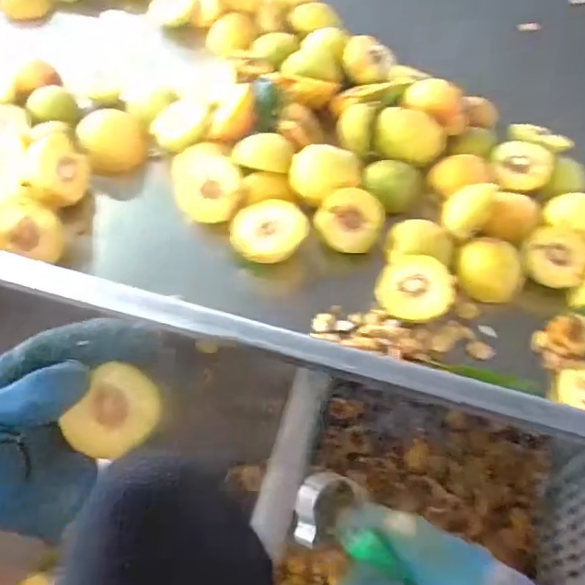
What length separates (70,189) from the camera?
53.7 cm

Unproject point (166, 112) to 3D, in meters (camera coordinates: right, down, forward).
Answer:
(-0.131, -0.188, 0.595)

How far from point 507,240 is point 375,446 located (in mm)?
412

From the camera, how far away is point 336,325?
48.3cm

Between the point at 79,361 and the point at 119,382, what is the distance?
2.6 cm

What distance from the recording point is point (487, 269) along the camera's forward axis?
0.491m

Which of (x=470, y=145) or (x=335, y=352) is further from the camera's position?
(x=470, y=145)

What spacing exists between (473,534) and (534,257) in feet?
1.379

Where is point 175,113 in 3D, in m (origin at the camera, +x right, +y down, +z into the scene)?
(-0.123, -0.188, 0.597)

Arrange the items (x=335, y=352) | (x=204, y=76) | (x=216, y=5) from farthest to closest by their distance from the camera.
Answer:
1. (x=216, y=5)
2. (x=204, y=76)
3. (x=335, y=352)

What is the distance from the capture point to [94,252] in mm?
566

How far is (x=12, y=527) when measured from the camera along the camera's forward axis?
283 mm

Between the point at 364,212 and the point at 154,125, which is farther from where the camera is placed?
the point at 154,125

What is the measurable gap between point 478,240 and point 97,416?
35.8 cm

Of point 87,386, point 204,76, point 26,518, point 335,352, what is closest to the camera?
point 26,518

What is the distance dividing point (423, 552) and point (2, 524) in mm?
209

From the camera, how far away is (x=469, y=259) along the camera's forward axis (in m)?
0.500

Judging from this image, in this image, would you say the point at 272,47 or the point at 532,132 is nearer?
the point at 532,132

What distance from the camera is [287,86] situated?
0.590m

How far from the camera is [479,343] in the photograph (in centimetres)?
47.8

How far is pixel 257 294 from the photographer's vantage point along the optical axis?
576mm

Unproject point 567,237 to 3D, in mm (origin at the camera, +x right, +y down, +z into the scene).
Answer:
(247, -49, 506)

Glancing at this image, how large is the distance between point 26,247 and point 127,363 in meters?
0.221
